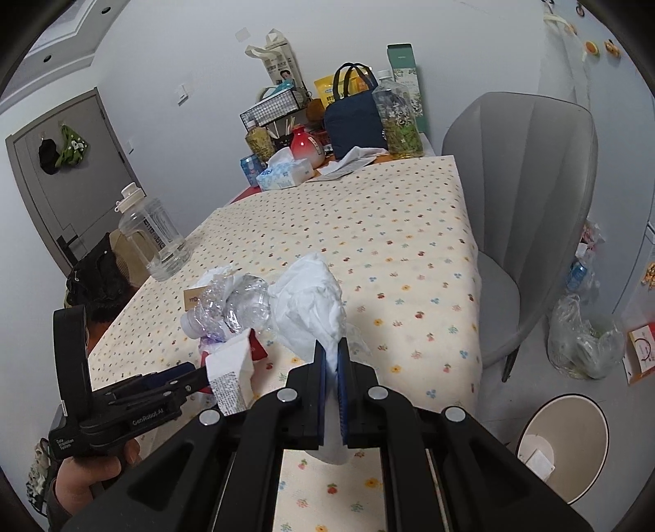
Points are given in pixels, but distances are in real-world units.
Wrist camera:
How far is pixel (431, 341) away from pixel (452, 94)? about 37.9 inches
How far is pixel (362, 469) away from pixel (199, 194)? about 62.6 inches
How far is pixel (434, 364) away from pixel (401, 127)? about 20.8 inches
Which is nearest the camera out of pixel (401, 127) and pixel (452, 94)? pixel (401, 127)
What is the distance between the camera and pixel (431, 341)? about 7.3 inches
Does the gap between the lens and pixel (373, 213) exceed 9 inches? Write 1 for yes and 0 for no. 1
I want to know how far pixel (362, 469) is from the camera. about 5.1 inches
